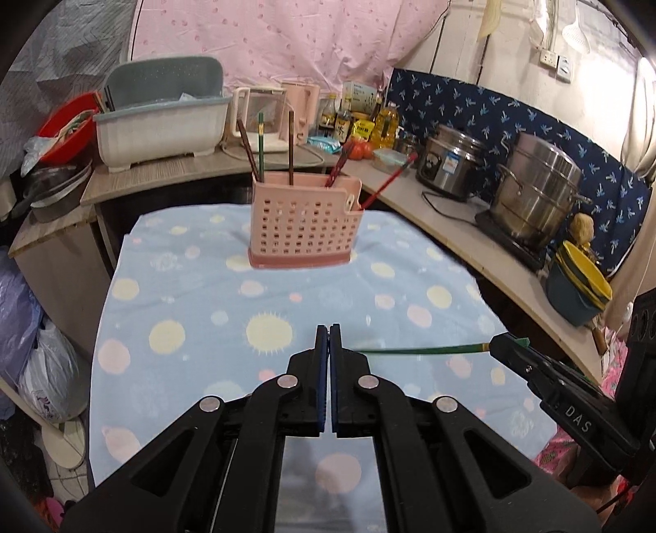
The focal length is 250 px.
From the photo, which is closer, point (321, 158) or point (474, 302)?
point (474, 302)

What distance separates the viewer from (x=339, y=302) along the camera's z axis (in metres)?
0.387

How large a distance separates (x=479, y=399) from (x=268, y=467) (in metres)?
0.363

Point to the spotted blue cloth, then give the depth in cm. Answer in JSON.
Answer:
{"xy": [206, 294], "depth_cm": 33.7}

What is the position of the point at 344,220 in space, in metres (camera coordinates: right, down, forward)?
(0.026, -0.075, 0.409)

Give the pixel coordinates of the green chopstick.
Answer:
(417, 350)

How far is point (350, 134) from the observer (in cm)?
107.6

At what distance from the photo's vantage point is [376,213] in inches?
27.13

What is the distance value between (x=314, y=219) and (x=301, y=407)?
33.4cm

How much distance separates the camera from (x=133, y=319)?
0.863 feet

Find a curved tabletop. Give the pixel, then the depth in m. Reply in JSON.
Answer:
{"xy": [472, 245], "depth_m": 0.604}

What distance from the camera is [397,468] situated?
0.141 ft

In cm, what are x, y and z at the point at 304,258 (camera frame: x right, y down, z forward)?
(-4.0, -1.4, 42.5)

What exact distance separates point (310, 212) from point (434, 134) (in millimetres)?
765

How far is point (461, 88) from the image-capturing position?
2.750 ft

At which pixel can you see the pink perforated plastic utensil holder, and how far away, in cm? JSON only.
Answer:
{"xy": [304, 230], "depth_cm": 39.1}

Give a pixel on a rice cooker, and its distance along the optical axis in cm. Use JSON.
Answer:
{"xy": [451, 164], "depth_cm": 78.7}

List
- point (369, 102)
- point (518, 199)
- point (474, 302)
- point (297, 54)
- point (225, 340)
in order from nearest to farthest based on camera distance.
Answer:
point (225, 340) < point (474, 302) < point (518, 199) < point (297, 54) < point (369, 102)

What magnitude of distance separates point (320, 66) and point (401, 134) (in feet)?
1.803

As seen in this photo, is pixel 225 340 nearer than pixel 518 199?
Yes

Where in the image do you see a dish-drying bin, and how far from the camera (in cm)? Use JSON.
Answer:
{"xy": [160, 131], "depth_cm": 47.6}

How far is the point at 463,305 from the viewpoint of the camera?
1.426 feet

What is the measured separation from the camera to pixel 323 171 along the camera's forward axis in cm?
83.9
